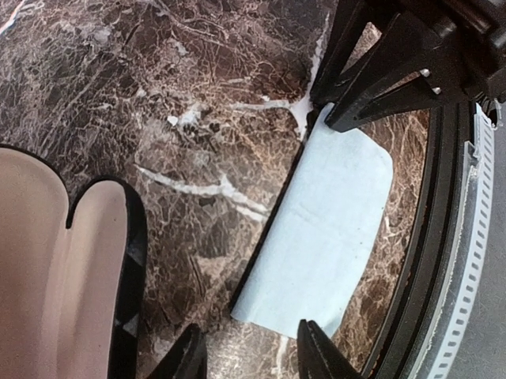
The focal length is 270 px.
What is the Euclidean distance from the gripper fingertips to the light blue cloth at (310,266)? Answer in a sentence.

The light blue cloth is 6.3 centimeters away.

